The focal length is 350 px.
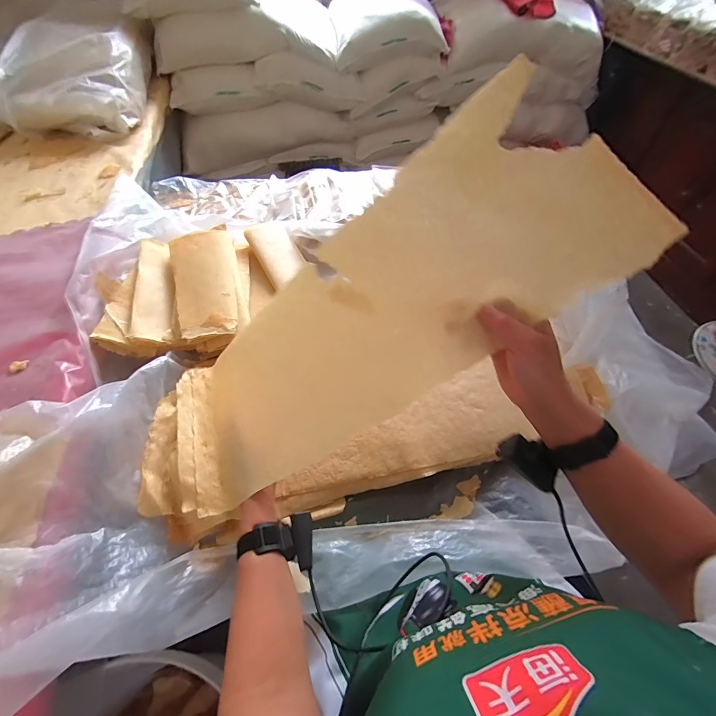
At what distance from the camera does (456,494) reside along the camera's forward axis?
1.966 ft

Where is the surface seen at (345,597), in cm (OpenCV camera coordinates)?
(-1.7, 32.9, 48.2)

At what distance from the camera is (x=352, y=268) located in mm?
468

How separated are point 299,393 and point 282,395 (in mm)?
29

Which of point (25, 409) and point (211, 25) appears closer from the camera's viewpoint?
point (25, 409)

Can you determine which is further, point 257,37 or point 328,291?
point 257,37

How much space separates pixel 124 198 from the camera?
87.0 cm

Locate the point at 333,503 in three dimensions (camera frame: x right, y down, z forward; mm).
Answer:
(-40, 234, 568)

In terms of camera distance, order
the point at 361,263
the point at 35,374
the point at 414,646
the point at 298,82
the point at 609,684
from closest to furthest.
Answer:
the point at 609,684, the point at 414,646, the point at 361,263, the point at 35,374, the point at 298,82

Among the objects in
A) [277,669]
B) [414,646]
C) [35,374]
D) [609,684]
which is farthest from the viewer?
[35,374]

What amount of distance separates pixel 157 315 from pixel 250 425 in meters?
0.350

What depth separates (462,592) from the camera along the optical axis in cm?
38.2

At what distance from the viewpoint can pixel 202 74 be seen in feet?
4.470

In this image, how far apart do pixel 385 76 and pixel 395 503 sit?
1.653 meters

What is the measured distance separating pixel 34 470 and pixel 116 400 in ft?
0.416

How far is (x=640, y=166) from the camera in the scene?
160.8cm

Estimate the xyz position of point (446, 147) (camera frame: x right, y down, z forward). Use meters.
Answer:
(0.106, -0.255, 0.425)

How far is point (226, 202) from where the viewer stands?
1.099 m

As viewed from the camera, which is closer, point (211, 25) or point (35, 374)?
point (35, 374)

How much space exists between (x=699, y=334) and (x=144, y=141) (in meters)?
1.694

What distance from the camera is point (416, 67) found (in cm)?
142.5

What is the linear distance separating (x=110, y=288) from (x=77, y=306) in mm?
78

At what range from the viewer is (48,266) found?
728 mm
